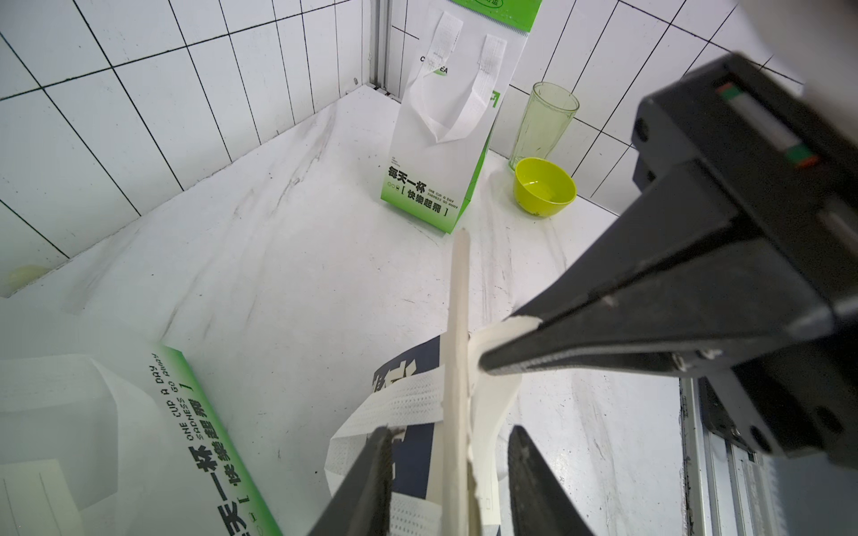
Q1. What 3D move, in the hand's own frame, puts the fingertips on the white handle located at 448,30 (cm)? Round it.
A1. 1 to the right, then 16 up, then 36 forward

